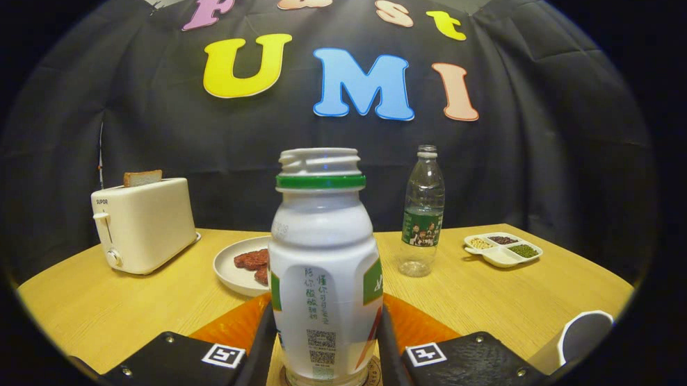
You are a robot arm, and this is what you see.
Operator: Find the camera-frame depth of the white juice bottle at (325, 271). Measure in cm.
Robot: 7.9
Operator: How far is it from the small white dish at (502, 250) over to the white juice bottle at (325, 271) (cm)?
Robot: 45.6
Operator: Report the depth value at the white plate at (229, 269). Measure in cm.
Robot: 25.4
